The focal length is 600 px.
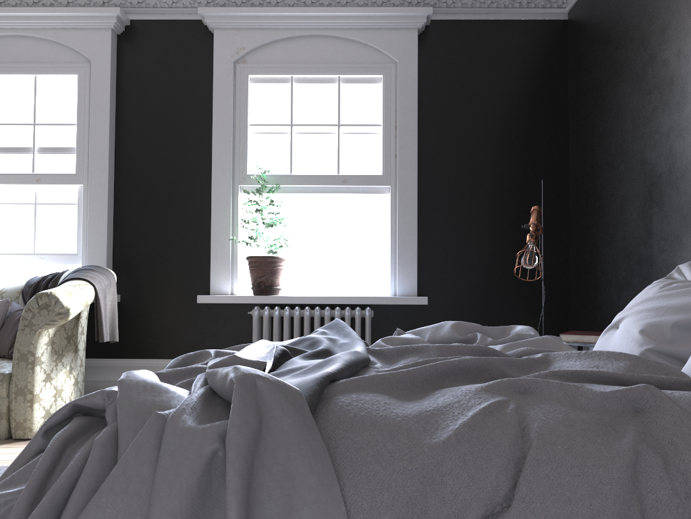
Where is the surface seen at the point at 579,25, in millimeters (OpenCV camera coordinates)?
(2041, -2139, 5207)

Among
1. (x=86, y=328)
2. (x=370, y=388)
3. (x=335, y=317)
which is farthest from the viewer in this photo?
(x=335, y=317)

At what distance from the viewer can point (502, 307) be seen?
5420 millimetres

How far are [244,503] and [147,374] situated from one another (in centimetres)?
61

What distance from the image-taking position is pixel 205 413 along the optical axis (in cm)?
135

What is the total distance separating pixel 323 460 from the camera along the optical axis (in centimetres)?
127

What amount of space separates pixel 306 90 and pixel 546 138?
2241mm

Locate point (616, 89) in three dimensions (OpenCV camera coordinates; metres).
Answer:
(2.03, -1.36, 4.48)

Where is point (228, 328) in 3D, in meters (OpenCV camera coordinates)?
(-1.07, 0.52, 5.45)

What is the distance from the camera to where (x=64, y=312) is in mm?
3790

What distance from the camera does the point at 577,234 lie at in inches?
206

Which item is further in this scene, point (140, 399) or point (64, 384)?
point (64, 384)

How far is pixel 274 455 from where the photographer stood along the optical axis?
1250 millimetres

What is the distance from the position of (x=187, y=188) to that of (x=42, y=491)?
176 inches

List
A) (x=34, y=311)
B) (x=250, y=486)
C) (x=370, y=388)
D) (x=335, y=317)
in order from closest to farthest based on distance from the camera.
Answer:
(x=250, y=486) → (x=370, y=388) → (x=34, y=311) → (x=335, y=317)

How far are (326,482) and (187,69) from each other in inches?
200

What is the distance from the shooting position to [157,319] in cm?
546

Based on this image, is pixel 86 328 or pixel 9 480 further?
pixel 86 328

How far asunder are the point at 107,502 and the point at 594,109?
189 inches

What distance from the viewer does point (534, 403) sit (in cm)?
151

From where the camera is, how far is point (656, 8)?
3.88 m

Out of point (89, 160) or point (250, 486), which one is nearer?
point (250, 486)

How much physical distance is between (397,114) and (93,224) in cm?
290
